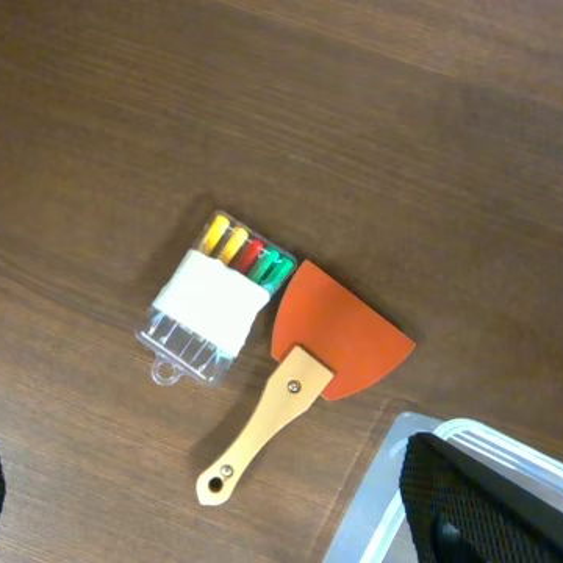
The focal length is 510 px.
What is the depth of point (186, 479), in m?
0.373
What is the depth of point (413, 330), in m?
0.372
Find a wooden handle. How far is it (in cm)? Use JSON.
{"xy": [301, 377], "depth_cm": 35.9}
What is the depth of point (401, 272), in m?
0.377
